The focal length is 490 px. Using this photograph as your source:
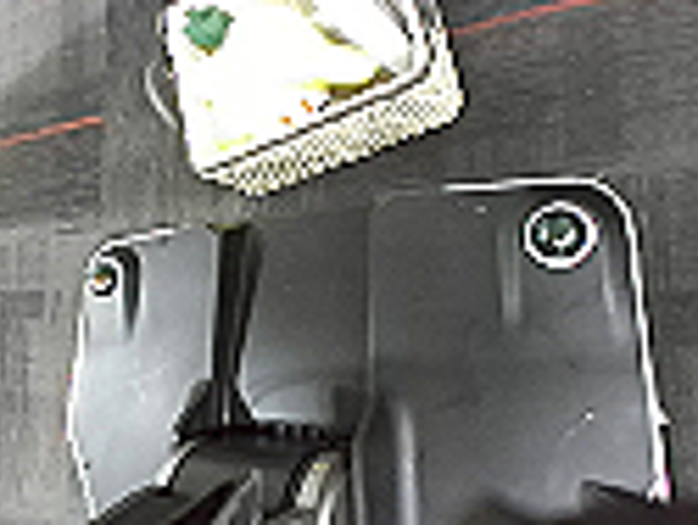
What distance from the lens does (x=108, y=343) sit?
0.608 metres

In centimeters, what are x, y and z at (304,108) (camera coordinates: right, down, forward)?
(-5.8, -19.8, 62.9)

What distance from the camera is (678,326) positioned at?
2.003ft

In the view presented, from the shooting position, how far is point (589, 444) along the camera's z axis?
14.98 inches

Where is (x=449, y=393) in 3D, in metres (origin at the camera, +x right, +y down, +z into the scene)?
(0.087, 0.114, 0.427)

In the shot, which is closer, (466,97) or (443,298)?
(443,298)

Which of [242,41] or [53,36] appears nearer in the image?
[242,41]

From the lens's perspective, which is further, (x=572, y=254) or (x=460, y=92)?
(x=460, y=92)

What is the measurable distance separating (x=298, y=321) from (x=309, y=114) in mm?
273

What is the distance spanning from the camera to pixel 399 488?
42.2 centimetres

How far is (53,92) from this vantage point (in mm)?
1121

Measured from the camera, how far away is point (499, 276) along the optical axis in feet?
1.403

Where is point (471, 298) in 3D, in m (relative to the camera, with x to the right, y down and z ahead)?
(0.108, 0.032, 0.435)

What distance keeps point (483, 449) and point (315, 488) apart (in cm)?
14.2

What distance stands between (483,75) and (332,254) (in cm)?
38.7

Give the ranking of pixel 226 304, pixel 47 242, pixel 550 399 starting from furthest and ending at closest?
pixel 47 242, pixel 226 304, pixel 550 399

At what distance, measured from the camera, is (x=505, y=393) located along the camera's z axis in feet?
1.343

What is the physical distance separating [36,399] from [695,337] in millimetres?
1241

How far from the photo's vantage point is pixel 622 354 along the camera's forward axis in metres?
0.382

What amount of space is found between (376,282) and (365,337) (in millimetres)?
63

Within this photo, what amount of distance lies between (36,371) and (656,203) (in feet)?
4.038

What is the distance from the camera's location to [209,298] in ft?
1.830

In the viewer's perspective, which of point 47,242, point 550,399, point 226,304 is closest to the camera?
point 550,399
